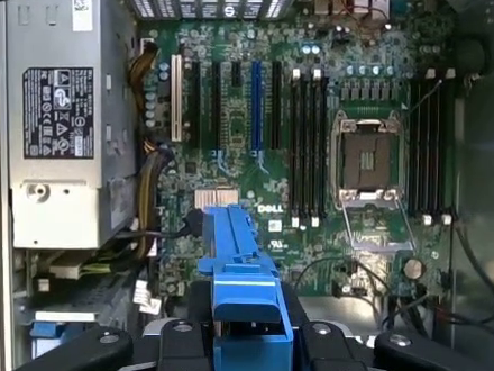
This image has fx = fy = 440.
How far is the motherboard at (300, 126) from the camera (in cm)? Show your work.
True span ≈ 29.4 cm
Edges: (297, 14), (305, 295)
Apparent span = sqrt((305 - 297)^2 + (295 - 14)^2) = 281 px
Depth = focal length * true span / apparent span = 440 * 29.4 / 281 = 46.0 cm
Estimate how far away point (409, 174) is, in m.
0.461
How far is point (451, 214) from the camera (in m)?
0.453
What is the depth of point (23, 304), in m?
0.340
